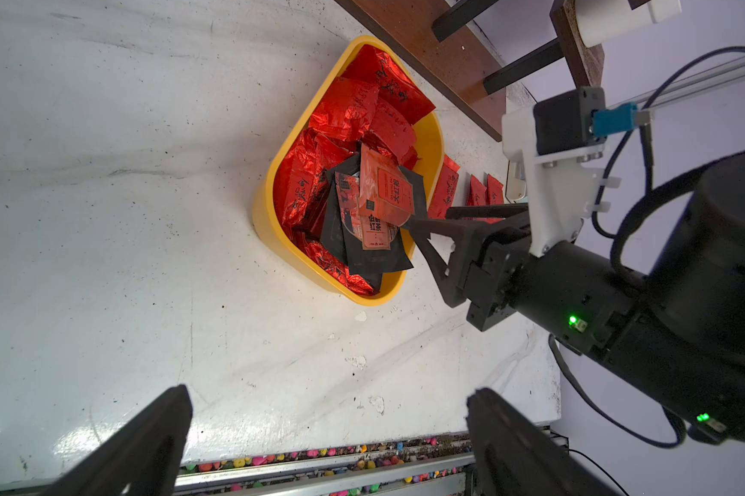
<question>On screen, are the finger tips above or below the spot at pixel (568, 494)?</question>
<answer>In the photo, the finger tips are above the spot at pixel (568, 494).</answer>
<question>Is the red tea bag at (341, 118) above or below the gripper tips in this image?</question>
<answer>In the image, the red tea bag at (341, 118) is above the gripper tips.</answer>
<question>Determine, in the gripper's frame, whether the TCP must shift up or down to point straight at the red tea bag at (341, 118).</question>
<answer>Move up.</answer>
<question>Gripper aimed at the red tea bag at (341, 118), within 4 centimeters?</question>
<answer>Nope.</answer>
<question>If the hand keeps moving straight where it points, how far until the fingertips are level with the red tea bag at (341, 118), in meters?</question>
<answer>Close to 0.236 meters.</answer>
